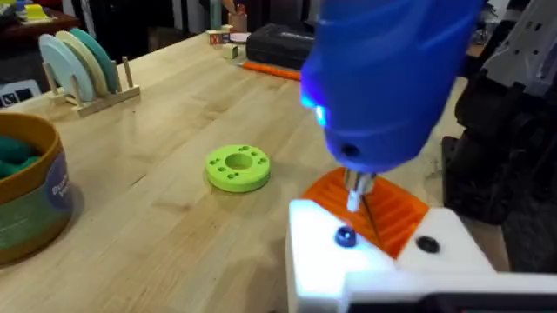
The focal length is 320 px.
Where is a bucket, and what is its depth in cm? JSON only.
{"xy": [36, 196], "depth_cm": 28.7}
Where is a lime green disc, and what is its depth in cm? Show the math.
Location: (237, 163)
Edges: (205, 169), (270, 169)
Apparent span = 270 − 205 = 65 px
True span ≈ 8.5 cm
Depth = focal length × true span ÷ apparent span = 320 × 8.5 ÷ 65 = 41.8 cm
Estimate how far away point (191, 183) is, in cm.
42.0
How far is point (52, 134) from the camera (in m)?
0.33
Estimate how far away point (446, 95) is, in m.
0.09
